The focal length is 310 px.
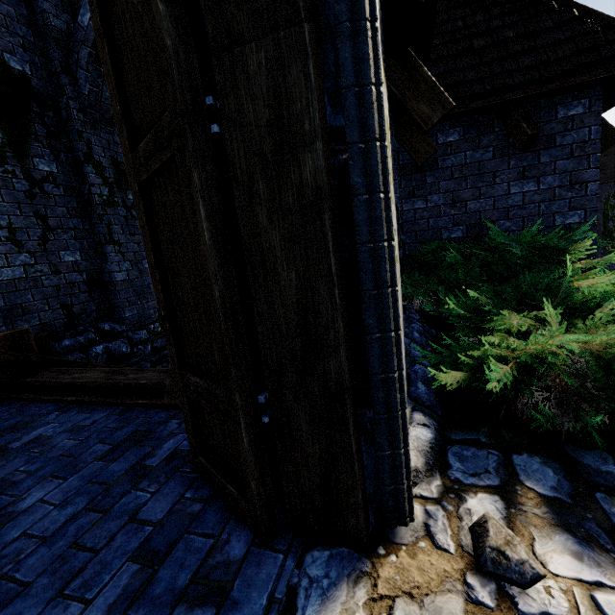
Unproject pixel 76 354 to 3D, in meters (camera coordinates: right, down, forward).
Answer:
(-3.91, 0.79, 5.20)

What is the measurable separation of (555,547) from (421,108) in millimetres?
3163

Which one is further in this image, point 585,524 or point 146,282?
point 146,282

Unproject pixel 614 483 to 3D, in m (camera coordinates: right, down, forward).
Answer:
(1.65, 0.95, 1.65)

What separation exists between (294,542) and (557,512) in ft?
4.12

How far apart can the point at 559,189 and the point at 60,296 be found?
8.27m

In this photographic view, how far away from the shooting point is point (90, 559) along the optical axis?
1.48m

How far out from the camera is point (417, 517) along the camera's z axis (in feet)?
4.91

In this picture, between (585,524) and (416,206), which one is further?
(416,206)

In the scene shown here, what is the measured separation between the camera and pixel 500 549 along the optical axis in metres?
1.21

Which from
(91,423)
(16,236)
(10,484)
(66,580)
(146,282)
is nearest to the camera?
(66,580)

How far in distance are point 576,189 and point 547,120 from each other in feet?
3.57

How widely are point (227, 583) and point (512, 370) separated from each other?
1.98 metres

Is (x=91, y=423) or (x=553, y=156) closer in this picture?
(x=91, y=423)

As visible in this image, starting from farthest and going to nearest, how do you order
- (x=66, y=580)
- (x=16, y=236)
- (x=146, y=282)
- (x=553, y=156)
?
(x=146, y=282), (x=16, y=236), (x=553, y=156), (x=66, y=580)

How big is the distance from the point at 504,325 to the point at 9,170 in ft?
22.9

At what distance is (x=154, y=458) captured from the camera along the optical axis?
2.19 m

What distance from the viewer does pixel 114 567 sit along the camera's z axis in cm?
142

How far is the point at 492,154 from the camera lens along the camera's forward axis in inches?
187

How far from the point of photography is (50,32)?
5.27 metres

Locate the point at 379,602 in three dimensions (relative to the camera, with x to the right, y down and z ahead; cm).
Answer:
(27, 112, 117)

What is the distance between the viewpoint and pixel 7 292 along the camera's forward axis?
467cm

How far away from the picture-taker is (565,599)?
111cm
